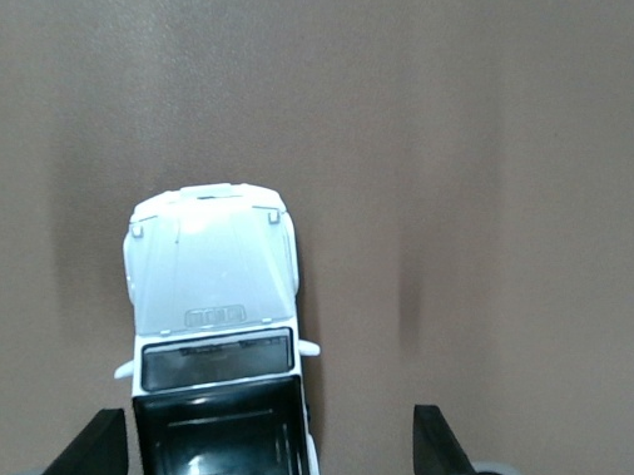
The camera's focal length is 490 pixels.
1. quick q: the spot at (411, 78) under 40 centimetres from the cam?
Yes.
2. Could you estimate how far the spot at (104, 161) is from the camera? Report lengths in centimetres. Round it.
It's roughly 16 centimetres from the lens.
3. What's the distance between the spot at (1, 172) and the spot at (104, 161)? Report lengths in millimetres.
Looks like 33 millimetres.
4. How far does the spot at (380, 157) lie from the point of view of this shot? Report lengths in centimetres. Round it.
17 centimetres.
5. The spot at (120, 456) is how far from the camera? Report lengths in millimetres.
Approximately 145 millimetres.
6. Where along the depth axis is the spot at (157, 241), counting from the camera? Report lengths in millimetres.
I'd say 138 millimetres.
